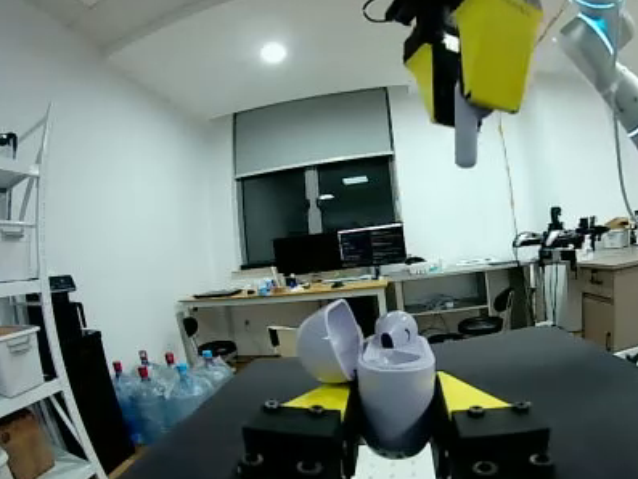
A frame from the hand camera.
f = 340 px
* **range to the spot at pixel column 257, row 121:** 332 cm
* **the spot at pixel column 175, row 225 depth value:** 278 cm
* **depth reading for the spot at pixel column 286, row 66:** 249 cm
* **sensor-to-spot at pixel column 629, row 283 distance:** 119 cm
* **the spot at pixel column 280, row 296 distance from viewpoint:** 236 cm
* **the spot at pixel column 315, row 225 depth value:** 320 cm
